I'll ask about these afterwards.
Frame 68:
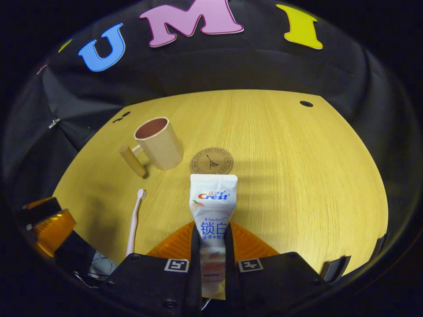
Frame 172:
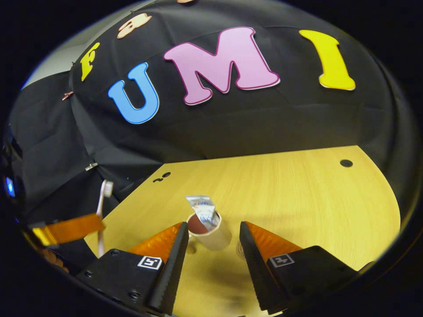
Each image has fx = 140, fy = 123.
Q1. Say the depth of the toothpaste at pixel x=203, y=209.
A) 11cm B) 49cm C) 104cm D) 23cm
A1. D

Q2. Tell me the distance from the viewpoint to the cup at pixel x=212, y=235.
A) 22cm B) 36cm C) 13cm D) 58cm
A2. A

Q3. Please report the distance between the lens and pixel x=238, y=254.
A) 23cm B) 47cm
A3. A

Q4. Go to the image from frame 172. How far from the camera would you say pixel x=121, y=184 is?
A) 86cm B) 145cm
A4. A

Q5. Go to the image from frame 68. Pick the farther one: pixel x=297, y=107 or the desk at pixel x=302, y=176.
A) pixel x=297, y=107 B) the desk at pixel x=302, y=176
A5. A

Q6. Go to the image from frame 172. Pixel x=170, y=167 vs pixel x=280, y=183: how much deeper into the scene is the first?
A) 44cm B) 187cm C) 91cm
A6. A

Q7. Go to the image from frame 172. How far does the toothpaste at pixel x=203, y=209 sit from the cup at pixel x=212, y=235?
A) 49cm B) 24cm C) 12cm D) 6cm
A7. D

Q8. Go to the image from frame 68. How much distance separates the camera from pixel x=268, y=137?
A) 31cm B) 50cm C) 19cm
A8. A

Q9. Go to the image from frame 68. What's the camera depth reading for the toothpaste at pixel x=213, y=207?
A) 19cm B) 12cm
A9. B

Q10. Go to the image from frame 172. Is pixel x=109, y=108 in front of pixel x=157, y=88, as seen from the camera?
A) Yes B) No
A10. B

